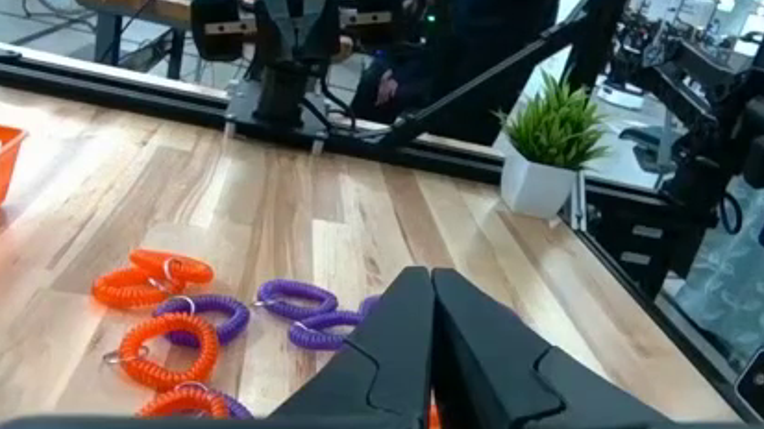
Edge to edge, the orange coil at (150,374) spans 50 millimetres.
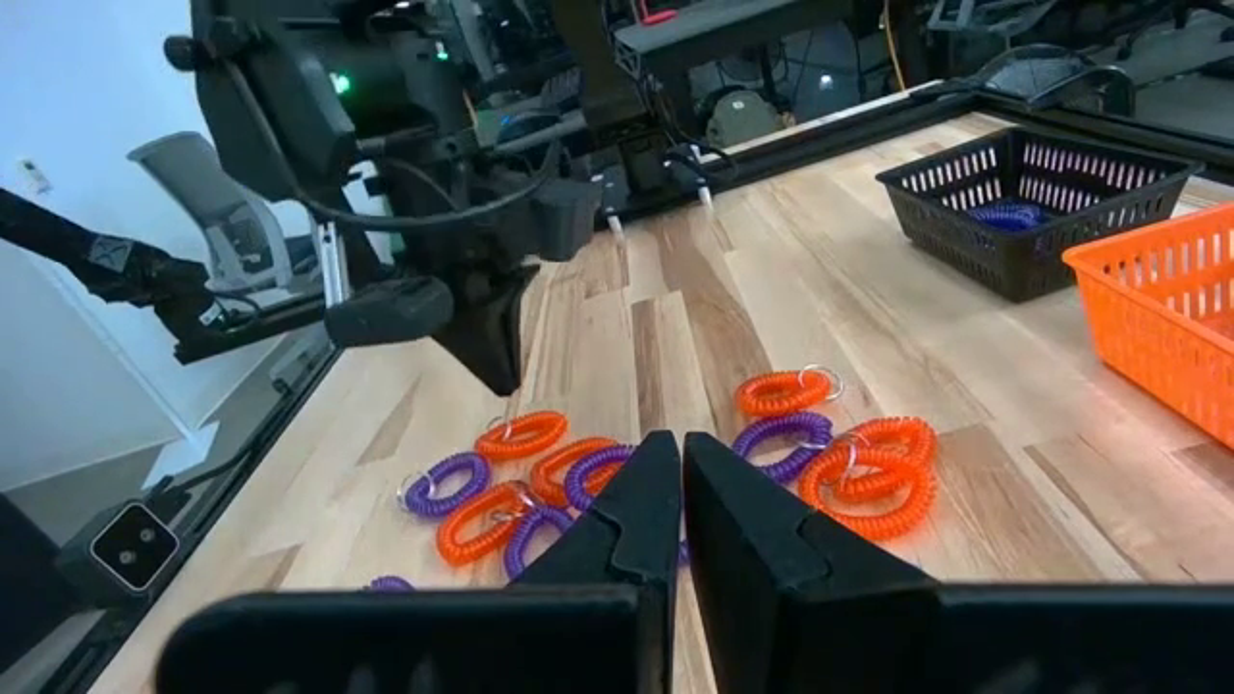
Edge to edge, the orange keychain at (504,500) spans 55 millimetres.
